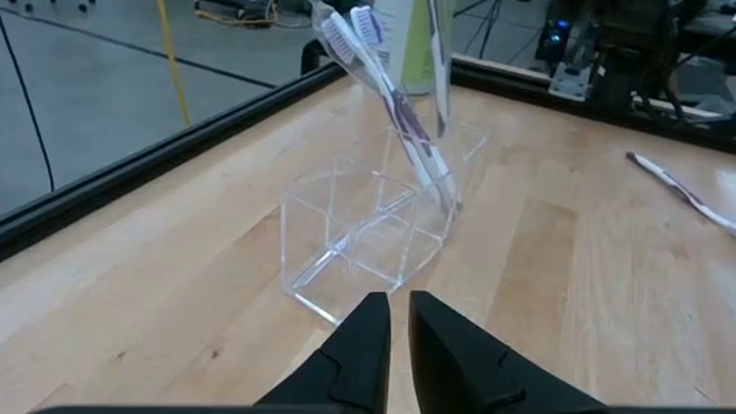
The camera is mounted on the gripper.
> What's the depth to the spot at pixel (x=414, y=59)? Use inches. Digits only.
24.9
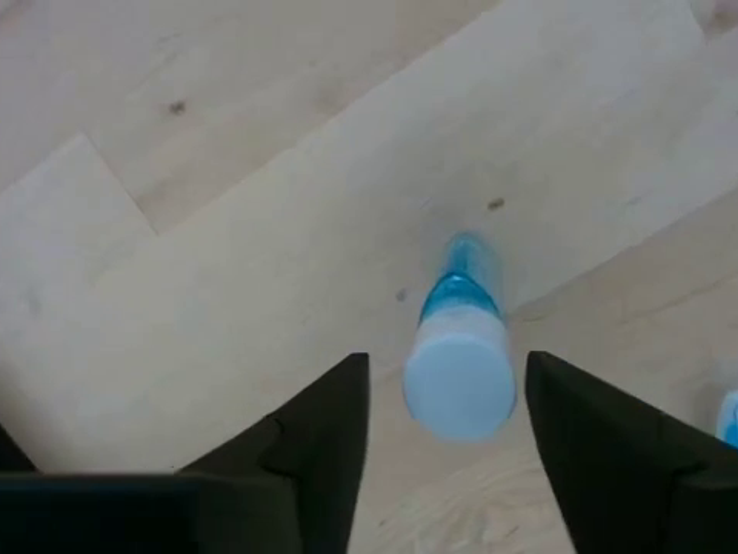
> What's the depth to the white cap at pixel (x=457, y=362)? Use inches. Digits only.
4.1
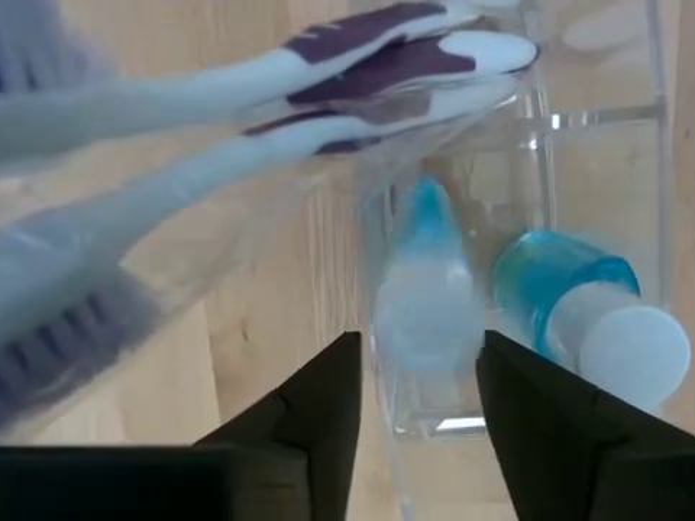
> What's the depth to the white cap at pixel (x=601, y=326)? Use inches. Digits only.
3.8
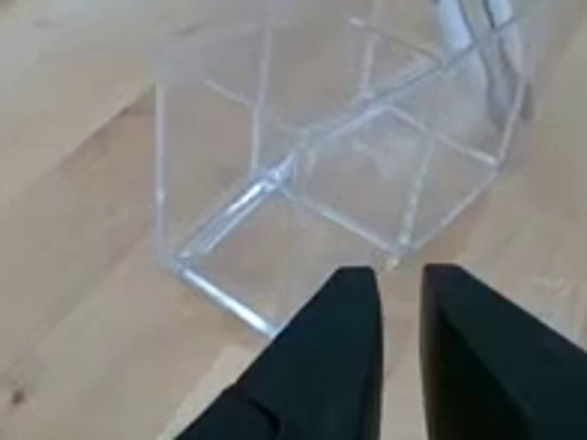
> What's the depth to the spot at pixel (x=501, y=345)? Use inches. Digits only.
3.3
